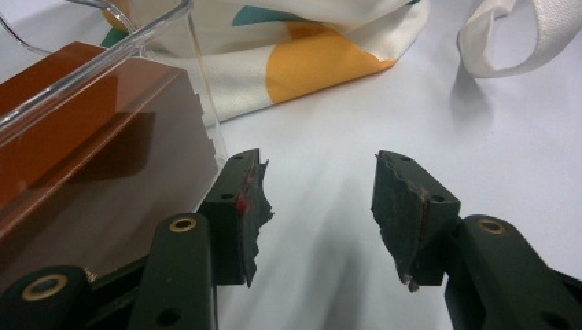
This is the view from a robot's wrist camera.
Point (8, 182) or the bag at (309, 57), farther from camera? The bag at (309, 57).
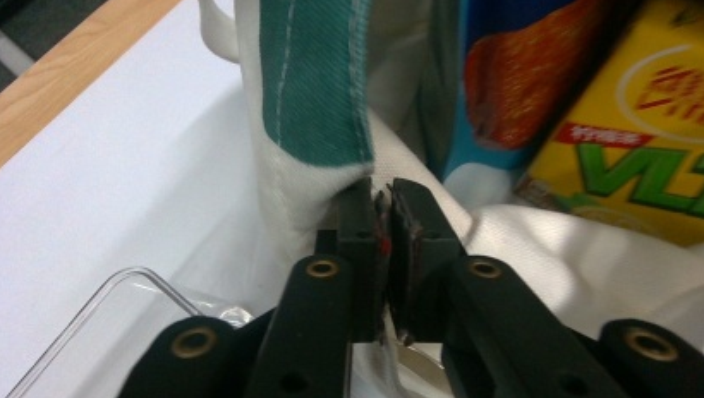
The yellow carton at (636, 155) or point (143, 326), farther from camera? Point (143, 326).
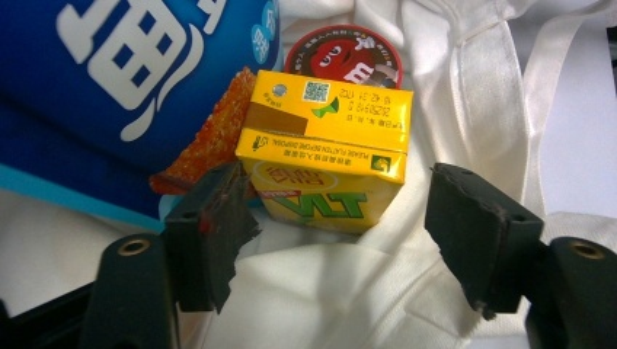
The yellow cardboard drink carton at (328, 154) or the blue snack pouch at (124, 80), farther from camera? The yellow cardboard drink carton.
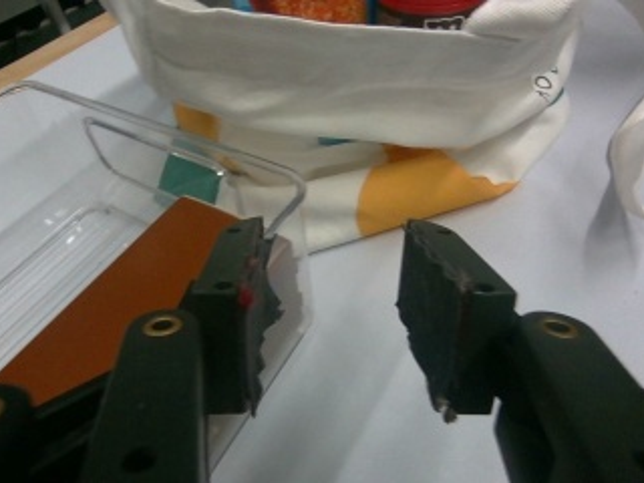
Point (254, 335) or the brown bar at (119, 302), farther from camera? The brown bar at (119, 302).
